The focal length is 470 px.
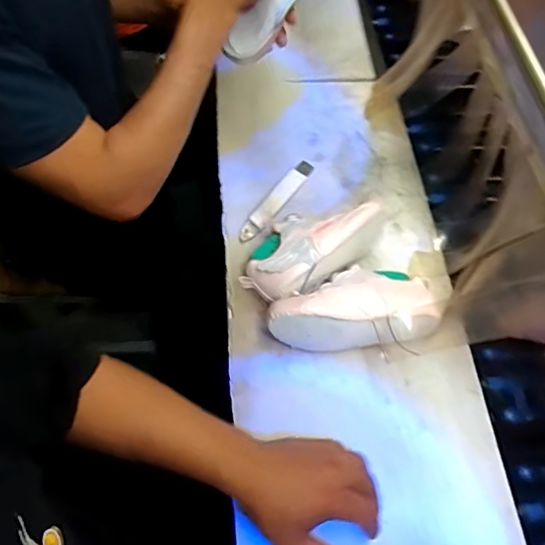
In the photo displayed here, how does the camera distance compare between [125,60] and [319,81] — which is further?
[125,60]

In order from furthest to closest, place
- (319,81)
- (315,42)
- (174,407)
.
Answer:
1. (315,42)
2. (319,81)
3. (174,407)

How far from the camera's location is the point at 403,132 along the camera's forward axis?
0.761 m

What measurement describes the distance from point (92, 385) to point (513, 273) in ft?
1.402

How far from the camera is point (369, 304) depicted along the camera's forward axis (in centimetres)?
56.4

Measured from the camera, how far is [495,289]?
52.1 cm

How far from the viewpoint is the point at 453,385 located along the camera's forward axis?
60.2 centimetres

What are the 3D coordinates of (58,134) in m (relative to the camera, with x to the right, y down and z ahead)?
(-0.207, -0.134, 0.423)

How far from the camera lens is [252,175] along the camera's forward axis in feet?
2.276

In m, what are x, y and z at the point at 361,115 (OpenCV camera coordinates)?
(0.143, -0.260, 0.777)

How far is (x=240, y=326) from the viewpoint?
0.609 m

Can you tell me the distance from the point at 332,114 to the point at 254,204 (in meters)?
0.224

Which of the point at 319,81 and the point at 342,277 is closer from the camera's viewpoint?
the point at 342,277

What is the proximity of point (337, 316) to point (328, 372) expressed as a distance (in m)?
0.077

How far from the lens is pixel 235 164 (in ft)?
2.306

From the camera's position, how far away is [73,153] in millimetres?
443

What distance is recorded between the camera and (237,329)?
607mm

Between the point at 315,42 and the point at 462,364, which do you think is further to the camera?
the point at 315,42

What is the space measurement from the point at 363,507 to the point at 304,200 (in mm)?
393

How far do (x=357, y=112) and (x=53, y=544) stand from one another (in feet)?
2.315

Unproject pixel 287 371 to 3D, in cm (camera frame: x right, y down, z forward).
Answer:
(1.5, 11.5, 58.2)

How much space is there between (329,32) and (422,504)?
793mm

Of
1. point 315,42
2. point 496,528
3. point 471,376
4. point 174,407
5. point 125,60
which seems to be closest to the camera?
point 174,407
